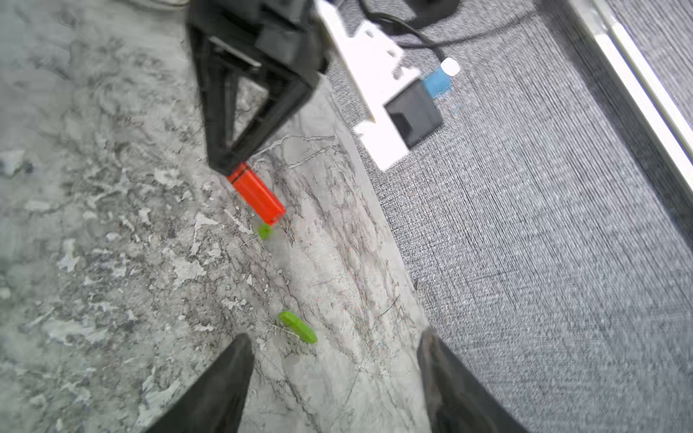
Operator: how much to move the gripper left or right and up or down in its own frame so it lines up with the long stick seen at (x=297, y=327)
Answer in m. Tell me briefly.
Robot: The gripper should go 0.057m to the left and 0.191m down.
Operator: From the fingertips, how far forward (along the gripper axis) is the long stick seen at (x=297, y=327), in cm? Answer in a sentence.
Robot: Depth-wise, along the approach, the long stick seen at (x=297, y=327) lies in front of the fingers by 16.4cm.
